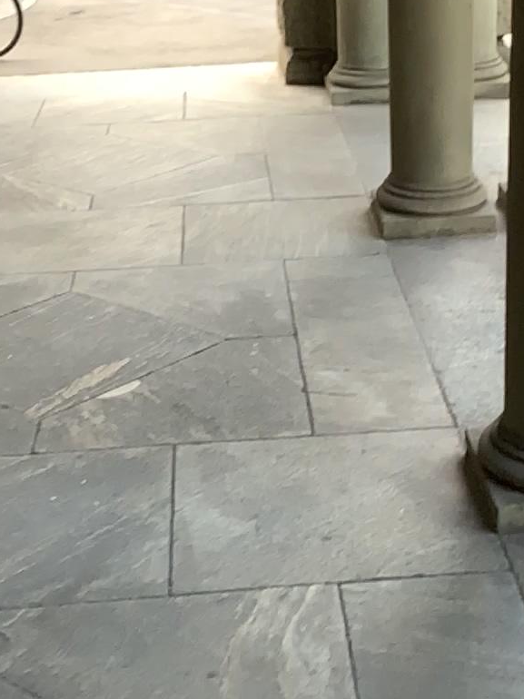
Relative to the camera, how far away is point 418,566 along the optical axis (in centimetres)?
425

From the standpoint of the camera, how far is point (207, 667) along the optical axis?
12.6 feet

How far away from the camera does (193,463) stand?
4924mm

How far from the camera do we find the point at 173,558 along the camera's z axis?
4.37 m
